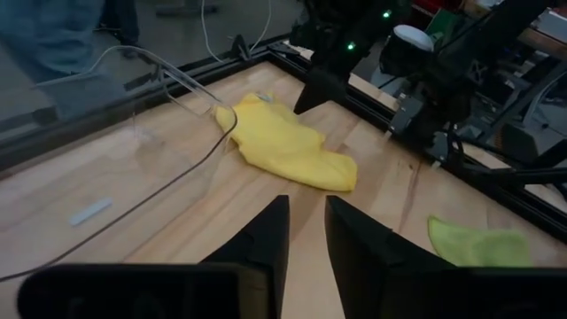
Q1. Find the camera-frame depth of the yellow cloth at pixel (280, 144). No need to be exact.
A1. about 42 centimetres

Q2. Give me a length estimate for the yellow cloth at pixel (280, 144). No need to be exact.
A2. about 21 centimetres

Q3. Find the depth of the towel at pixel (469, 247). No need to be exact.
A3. about 38 centimetres

